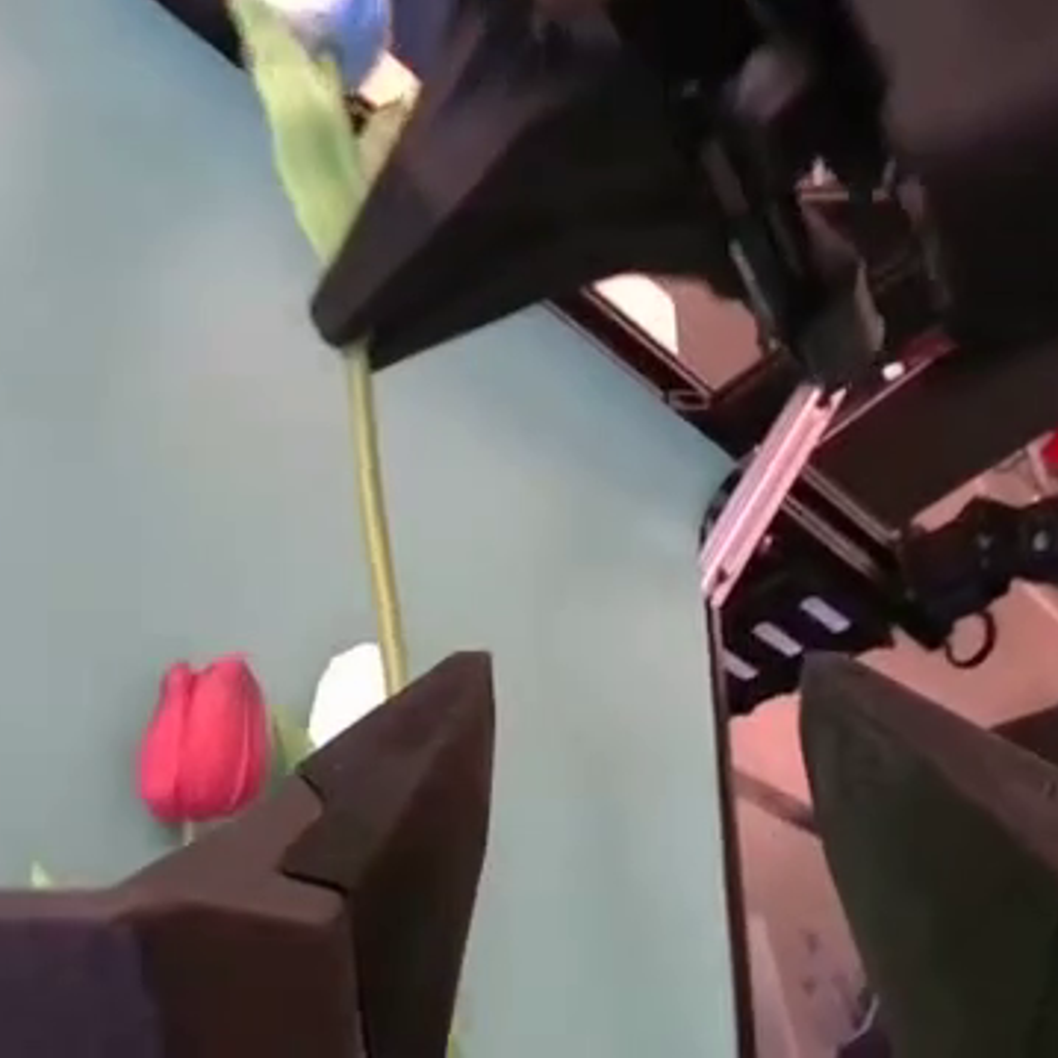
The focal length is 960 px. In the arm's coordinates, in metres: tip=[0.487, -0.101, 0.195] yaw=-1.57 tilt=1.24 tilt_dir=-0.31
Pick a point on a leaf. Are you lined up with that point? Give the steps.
Leaf: pixel (299, 131)
Where the gripper would land if lowered straight down: below the picture
Gap right in the picture ≈ -0.057 m
Gap up in the picture ≈ 0.117 m
Picture right, in the arm's axes = (cos(yaw), sin(yaw)) = (cos(-1.57), sin(-1.57)) = (0.001, -1.000)
Picture up, in the arm's axes = (-sin(yaw), cos(yaw)) = (1.000, 0.001)
Move = gap right · picture right + gap up · picture up = -0.057 · (0.001, -1.000) + 0.117 · (1.000, 0.001) = (0.117, 0.057) m
New position = tip + move = (0.487, -0.101) + (0.117, 0.057) = (0.604, -0.044) m
Length of the move = √(0.117² + 0.057²) = 0.130 m
Lined up (within 0.02 m)? 0.130 ≥ 0.02, so no
